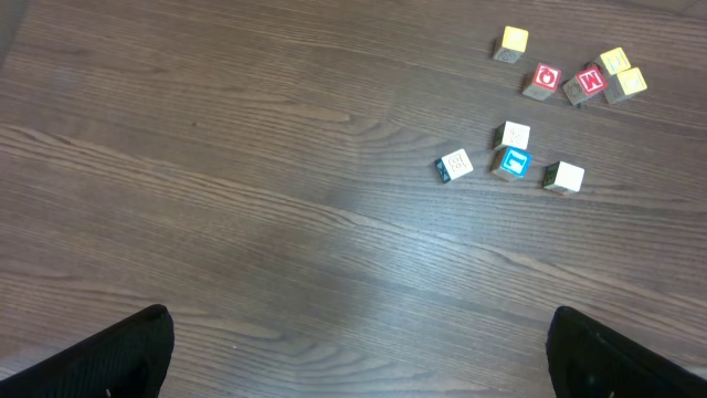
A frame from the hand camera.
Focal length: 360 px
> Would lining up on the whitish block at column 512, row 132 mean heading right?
Yes.
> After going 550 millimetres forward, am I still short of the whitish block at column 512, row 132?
No.
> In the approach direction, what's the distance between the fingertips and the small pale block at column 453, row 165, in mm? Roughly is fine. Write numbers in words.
Three hundred thirty-two millimetres.
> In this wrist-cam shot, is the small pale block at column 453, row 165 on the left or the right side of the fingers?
Right.
